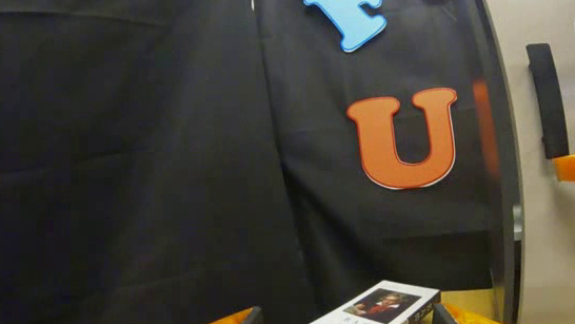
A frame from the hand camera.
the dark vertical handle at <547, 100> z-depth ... 31.9 cm.
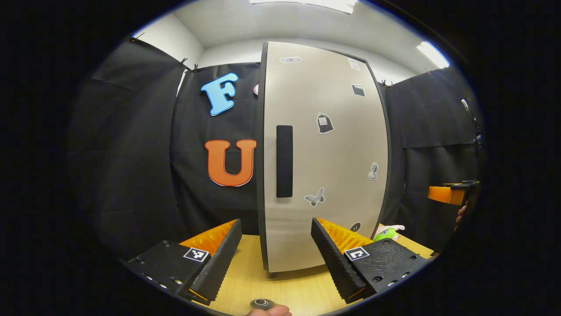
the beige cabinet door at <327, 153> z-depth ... 30.3 cm.
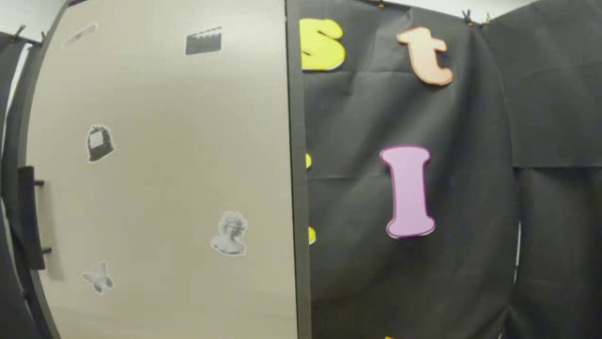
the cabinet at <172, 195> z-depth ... 27.7 cm.
